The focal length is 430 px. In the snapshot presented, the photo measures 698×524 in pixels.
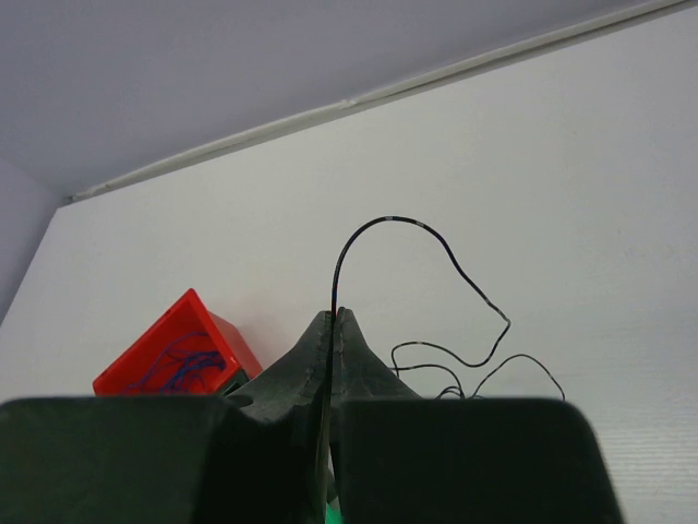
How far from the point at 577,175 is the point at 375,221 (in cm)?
20.5

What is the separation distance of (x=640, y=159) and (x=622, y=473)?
273mm

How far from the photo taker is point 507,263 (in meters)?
0.398

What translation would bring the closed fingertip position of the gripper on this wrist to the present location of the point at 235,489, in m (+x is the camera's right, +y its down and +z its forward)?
(-0.005, 0.000, -0.112)

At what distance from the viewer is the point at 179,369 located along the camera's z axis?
0.479 metres

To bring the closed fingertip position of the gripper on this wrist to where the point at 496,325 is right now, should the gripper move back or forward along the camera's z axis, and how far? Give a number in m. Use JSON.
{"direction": "forward", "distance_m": 0.224}

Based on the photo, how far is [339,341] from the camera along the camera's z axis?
0.112 meters

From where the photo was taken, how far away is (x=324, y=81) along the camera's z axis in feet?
1.983

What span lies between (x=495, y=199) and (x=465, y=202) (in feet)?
0.101

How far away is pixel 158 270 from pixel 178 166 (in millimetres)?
226

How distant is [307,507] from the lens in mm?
70

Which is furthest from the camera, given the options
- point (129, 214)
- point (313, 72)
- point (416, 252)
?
point (129, 214)

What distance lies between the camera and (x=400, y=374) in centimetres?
38.7

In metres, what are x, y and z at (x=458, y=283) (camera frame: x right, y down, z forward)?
(0.101, 0.017, 0.408)

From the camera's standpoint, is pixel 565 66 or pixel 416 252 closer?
pixel 416 252

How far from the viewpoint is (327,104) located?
63.9 cm

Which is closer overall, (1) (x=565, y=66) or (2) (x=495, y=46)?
(1) (x=565, y=66)

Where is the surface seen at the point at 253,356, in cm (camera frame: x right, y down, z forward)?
(-10.3, 9.6, 45.3)

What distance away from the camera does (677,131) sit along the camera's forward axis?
0.393m

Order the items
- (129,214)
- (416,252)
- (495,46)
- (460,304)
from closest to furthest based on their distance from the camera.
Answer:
(460,304), (416,252), (495,46), (129,214)

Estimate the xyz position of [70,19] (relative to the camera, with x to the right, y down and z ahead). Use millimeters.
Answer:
(-345, -302, 524)

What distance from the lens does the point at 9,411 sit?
1.33 inches

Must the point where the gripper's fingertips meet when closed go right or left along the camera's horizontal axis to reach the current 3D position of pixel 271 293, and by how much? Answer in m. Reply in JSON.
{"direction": "left", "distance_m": 0.087}

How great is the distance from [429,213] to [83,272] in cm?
55.9

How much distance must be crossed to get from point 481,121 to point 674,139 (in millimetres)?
186

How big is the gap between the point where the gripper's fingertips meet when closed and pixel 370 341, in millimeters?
274

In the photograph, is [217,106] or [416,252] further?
[217,106]
